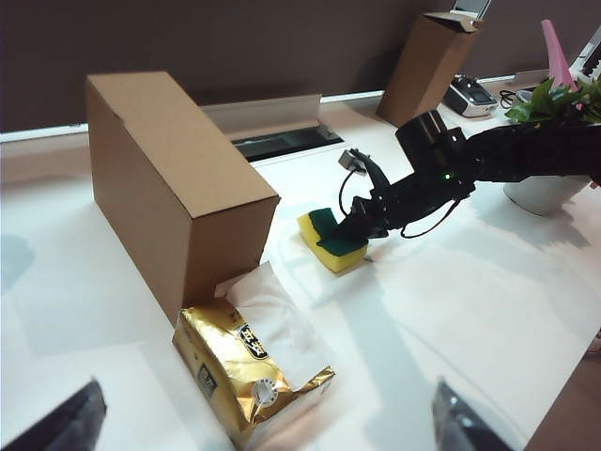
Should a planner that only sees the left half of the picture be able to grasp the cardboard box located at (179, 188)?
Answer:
Yes.
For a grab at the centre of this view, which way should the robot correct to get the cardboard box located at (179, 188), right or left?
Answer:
Left.
